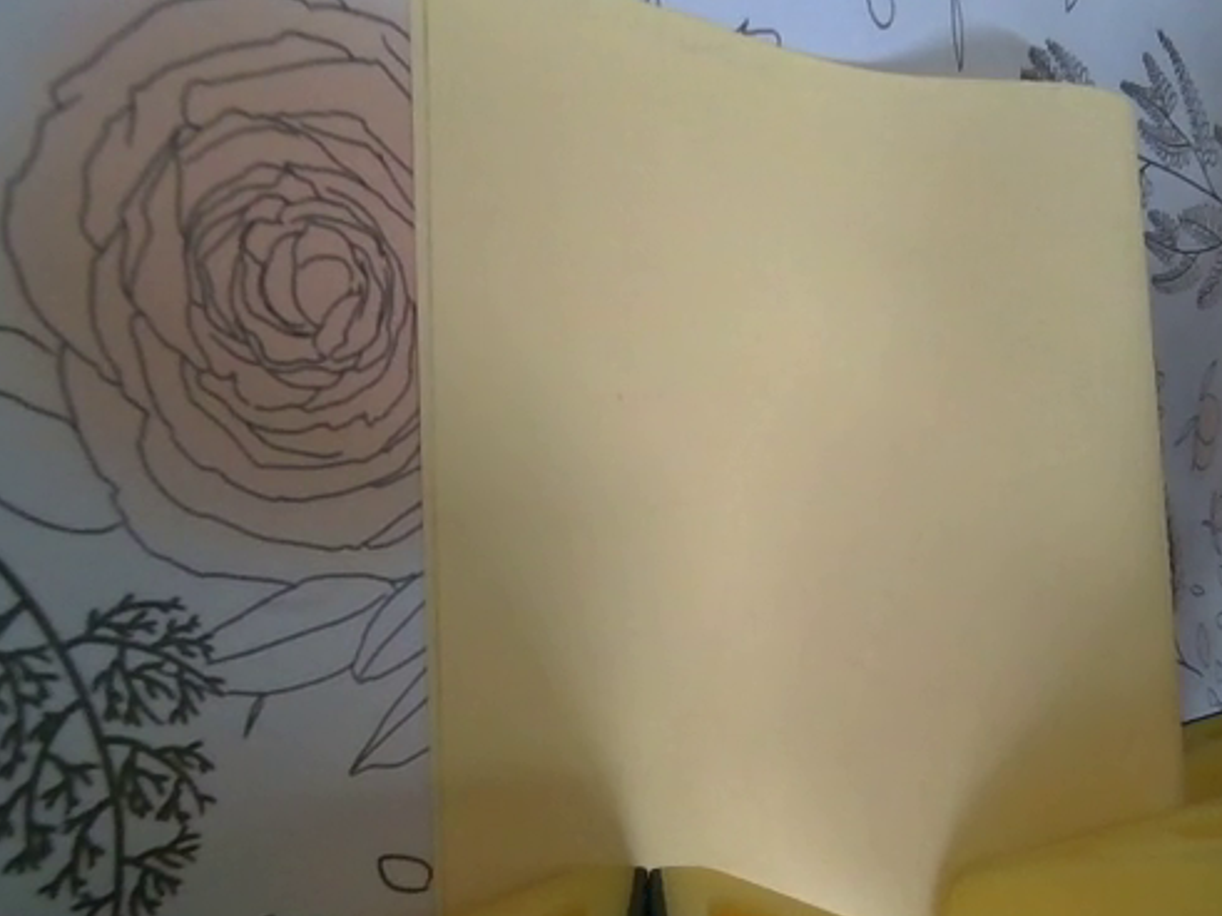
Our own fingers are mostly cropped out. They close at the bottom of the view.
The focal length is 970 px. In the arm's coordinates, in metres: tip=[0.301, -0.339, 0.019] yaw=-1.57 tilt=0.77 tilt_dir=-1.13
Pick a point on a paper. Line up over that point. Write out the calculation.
Paper: at (772, 451)
Spot straight below the gripper: (628, 894)
Offset right in the picture: about 0.018 m
Offset up in the picture: about 0.043 m
Picture right, in the arm's axes = (cos(yaw), sin(yaw)) = (cos(-1.57), sin(-1.57)) = (0.001, -1.000)
Picture up, in the arm's axes = (-sin(yaw), cos(yaw)) = (1.000, 0.001)
Move = offset right * picture right + offset up * picture up = 0.018 * (0.001, -1.000) + 0.043 * (1.000, 0.001) = (0.043, -0.018) m
Target = tip + move = (0.301, -0.339) + (0.043, -0.018) = (0.344, -0.357) m
Length of the move = sqrt(0.043^2 + (-0.018)^2) = 0.047 m
Already lined up (within 0.02 m)? 0.047 >= 0.02, so no
